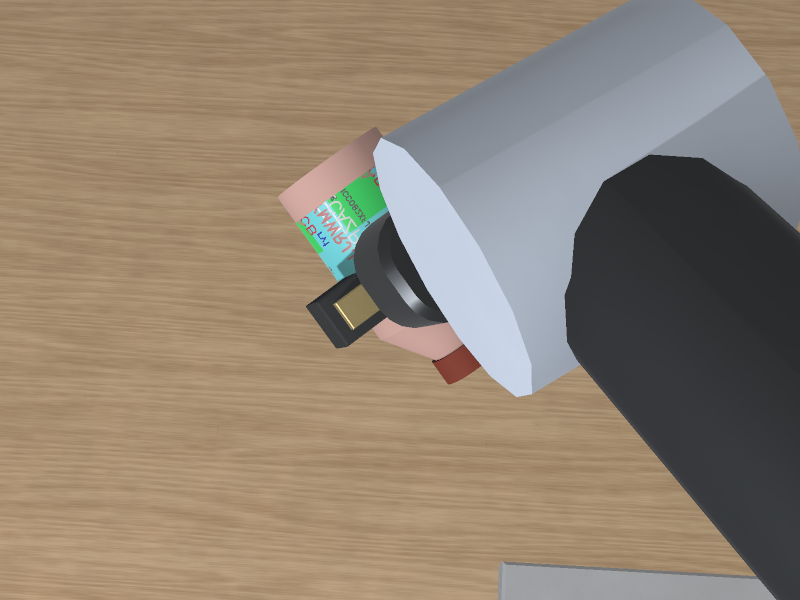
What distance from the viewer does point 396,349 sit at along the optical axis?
63.63 inches

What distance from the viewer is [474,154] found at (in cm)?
34.9

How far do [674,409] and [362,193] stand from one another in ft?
0.961

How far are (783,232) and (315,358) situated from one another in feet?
4.269

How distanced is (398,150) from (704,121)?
0.085 metres

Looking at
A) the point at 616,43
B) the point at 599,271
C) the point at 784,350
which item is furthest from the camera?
the point at 616,43

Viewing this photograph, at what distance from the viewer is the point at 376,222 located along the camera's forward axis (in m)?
0.537

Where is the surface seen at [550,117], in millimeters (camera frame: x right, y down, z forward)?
(41, -50, 351)

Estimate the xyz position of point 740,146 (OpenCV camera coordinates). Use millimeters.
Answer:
(94, -42, 355)

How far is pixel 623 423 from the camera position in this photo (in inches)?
62.63

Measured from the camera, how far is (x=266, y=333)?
162.0cm

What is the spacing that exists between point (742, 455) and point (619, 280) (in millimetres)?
58

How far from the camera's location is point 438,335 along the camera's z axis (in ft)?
1.967

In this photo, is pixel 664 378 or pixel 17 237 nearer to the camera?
pixel 664 378

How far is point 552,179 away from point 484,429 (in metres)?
1.257

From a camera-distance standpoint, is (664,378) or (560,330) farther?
(560,330)

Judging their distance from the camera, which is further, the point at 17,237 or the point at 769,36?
the point at 769,36

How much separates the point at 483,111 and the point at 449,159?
0.020m

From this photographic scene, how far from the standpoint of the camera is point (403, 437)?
1.581 meters

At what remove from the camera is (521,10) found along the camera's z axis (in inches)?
69.73

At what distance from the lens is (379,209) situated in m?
0.586

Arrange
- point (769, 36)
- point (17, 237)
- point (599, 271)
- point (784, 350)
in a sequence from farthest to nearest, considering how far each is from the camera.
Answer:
point (769, 36), point (17, 237), point (599, 271), point (784, 350)

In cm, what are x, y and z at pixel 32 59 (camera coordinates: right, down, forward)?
(-49.6, -32.5, 173.6)
